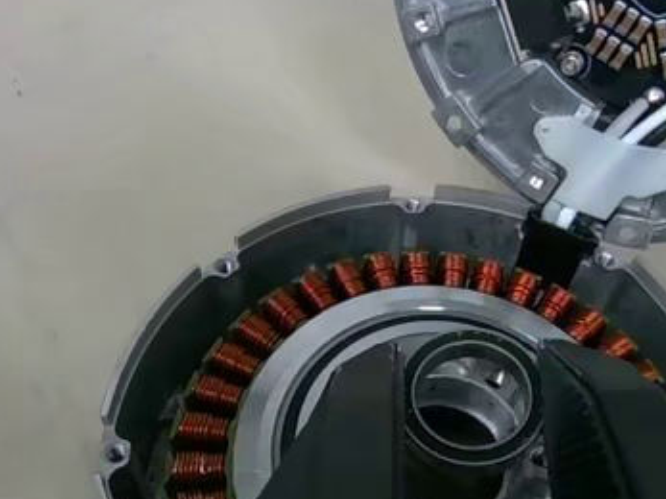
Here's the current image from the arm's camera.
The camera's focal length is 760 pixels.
the point at (121, 425) observed depth = 103 millimetres
lens-to-point at (609, 235) distance = 123 millimetres
Euclidean distance the point at (398, 204) to the point at (465, 93) = 22 millimetres
the point at (465, 87) observed depth = 126 millimetres
measured distance the point at (219, 451) to the point at (609, 235) = 71 millimetres
